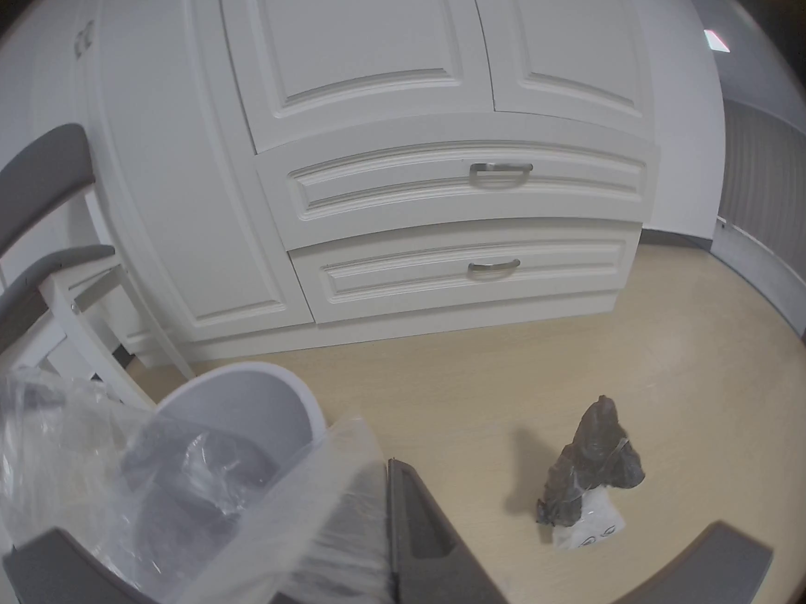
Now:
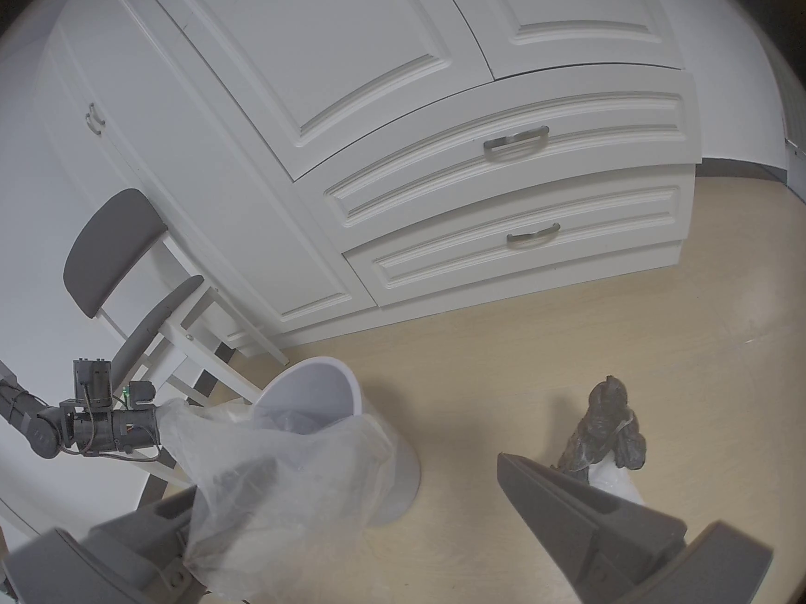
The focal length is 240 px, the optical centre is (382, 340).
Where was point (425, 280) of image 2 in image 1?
[375, 299]
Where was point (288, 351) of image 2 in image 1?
[197, 365]
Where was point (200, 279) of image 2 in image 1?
[110, 250]
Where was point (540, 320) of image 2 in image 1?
[490, 353]
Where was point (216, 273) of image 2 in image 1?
[131, 250]
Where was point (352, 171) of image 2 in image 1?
[328, 157]
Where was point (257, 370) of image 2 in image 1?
[157, 384]
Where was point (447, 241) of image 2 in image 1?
[407, 259]
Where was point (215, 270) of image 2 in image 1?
[131, 246]
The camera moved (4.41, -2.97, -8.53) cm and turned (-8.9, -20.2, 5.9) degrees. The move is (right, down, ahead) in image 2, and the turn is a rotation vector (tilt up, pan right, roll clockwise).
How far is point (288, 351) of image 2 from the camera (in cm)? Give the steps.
Same point in image 1: (197, 365)
Lens distortion: too large to triangulate
Depth: about 90.5 cm
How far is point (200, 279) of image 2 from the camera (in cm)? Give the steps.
Same point in image 1: (110, 250)
Lens distortion: too large to triangulate
Depth: about 53.9 cm
